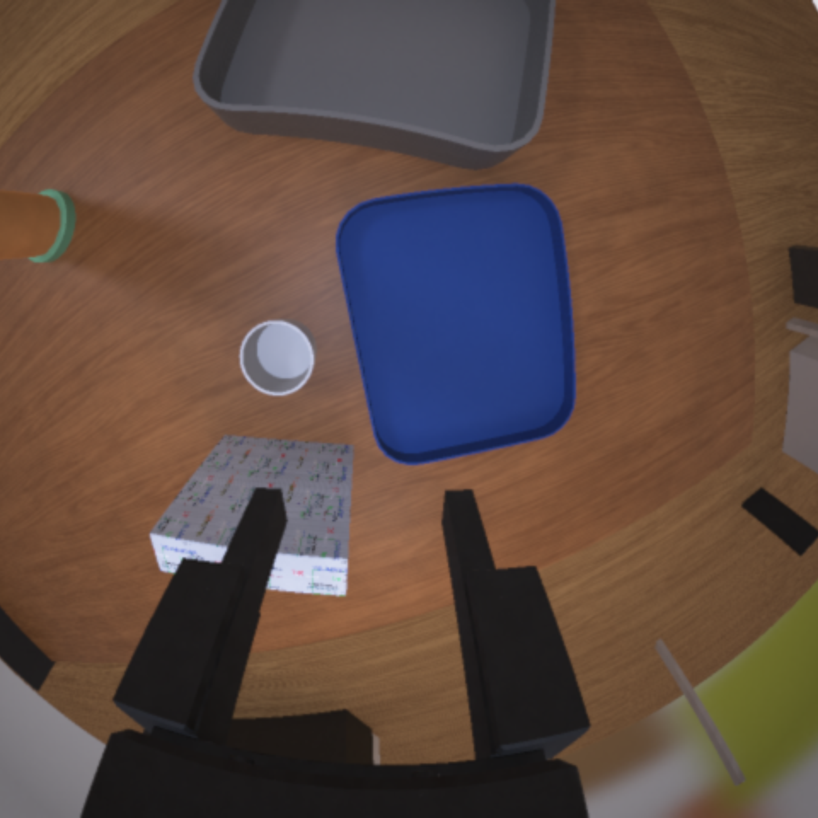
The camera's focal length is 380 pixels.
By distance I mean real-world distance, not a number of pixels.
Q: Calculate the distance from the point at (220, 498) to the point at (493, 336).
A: about 11.7 in
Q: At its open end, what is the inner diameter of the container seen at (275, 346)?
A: about 2.5 in
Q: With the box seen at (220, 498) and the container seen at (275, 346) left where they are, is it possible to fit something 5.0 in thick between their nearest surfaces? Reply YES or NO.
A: NO
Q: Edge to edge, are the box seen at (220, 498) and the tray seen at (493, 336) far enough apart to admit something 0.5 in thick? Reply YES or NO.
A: YES
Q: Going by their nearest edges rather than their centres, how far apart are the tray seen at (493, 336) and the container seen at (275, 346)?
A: about 1.5 in
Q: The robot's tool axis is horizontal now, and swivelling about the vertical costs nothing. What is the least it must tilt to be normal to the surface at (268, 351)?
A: about 89 deg
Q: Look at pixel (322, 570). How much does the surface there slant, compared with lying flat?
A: about 0 deg
